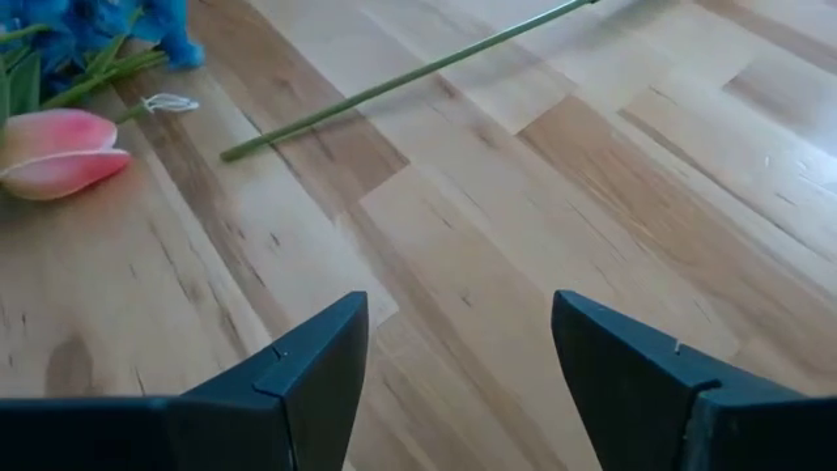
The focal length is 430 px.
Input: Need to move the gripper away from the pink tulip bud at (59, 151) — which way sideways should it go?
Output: right
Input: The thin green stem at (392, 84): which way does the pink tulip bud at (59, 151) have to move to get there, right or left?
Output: right
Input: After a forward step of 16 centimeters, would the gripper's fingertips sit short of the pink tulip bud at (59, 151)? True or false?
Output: false
